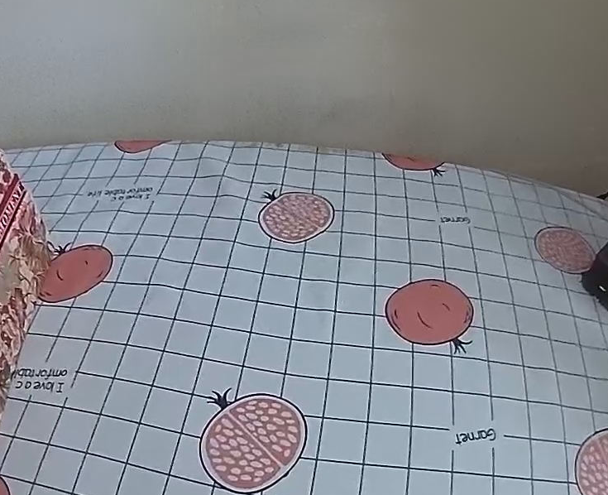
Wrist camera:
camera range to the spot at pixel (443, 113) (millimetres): 555
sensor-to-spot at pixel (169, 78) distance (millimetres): 559
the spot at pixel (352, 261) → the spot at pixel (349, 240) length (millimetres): 26
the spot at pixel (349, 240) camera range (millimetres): 433
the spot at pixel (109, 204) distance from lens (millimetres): 465
